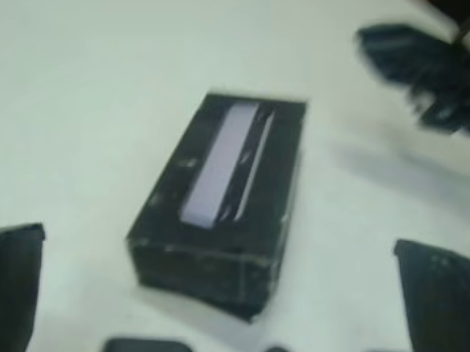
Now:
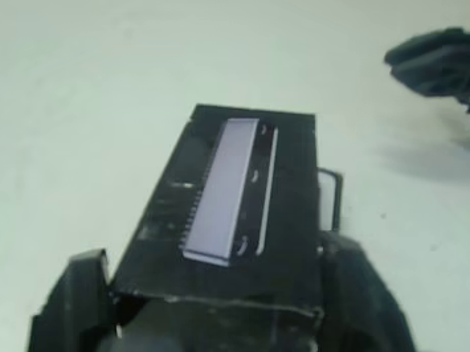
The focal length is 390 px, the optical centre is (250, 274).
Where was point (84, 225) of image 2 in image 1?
[44, 147]
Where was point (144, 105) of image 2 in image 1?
[116, 48]
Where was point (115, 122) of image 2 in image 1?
[85, 57]
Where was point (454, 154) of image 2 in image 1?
[390, 161]
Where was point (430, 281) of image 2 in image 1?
[358, 260]
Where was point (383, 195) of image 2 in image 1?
[327, 182]
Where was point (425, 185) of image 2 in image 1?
[363, 182]
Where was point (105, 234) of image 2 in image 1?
[65, 161]
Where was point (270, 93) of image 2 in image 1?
[239, 69]
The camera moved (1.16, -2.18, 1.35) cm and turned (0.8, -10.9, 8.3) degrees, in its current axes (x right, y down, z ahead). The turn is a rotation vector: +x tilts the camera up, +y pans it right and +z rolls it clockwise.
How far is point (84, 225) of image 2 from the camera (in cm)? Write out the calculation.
In image 1: (44, 147)
Lens distortion: small
With the camera's turn undone = (44, 147) rotated by (-0.8, 10.9, -8.3) degrees = (118, 186)
Parallax in y = 186 - 225 = -39 px
Pixels from centre = 186 - 274 = -88 px
Depth = (focal length × move down - pixels from centre × move ahead) / parallax = (390 × (-2.18) - (-88) × 1.35) / (-39) = (-850.2 - (-118.8)) / (-39) = -731.4 / (-39) = 18.8 cm
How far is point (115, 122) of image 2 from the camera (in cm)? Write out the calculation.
In image 1: (85, 57)
Lens distortion: small
With the camera's turn undone = (85, 57) rotated by (-0.8, 10.9, -8.3) degrees = (141, 97)
Parallax in x = 141 - 115 = 26 px
Pixels from centre = 141 - 250 = -109 px
Depth = (focal length × move right - pixels from centre × move ahead) / parallax = (390 × 1.16 - (-109) × 1.35) / 26 = (452.4 - (-147.15)) / 26 = 599.55 / 26 = 23.1 cm
